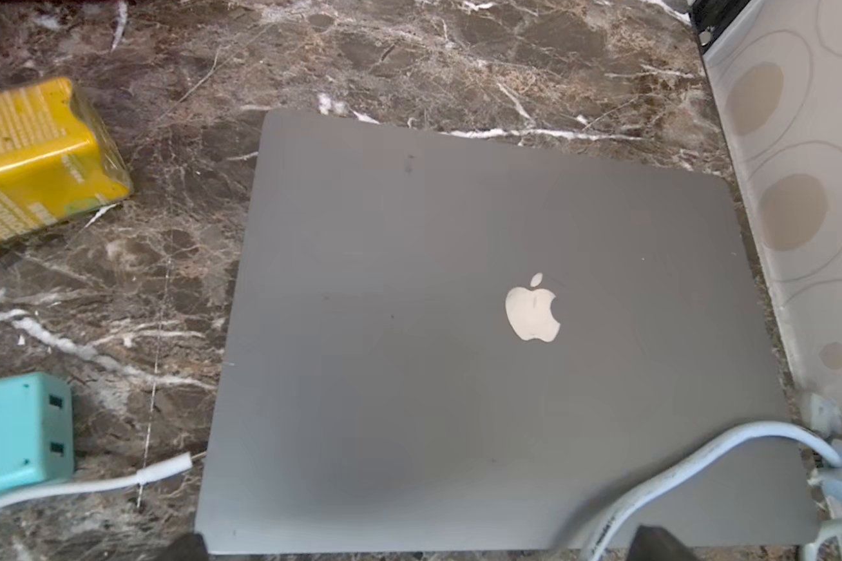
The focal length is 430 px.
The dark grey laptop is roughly 22 cm across.
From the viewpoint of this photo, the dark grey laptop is 20 cm away.
